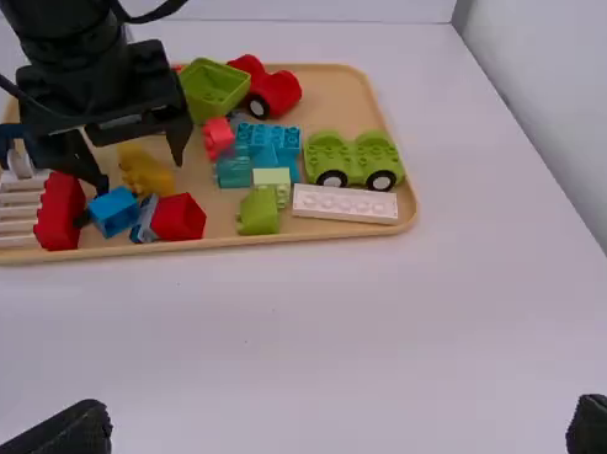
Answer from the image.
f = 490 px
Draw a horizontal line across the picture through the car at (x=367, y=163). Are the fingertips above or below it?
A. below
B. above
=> A
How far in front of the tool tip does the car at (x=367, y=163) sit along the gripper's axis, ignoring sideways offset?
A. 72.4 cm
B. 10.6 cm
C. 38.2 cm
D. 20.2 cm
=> C
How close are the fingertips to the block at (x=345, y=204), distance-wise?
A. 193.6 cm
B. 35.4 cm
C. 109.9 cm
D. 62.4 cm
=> B
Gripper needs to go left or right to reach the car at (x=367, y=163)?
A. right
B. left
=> A
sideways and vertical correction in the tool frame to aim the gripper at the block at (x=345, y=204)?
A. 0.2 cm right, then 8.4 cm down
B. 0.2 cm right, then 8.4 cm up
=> A
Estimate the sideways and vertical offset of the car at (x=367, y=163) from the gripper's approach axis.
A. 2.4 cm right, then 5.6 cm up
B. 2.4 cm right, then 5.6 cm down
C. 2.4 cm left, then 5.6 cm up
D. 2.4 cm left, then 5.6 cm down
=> B
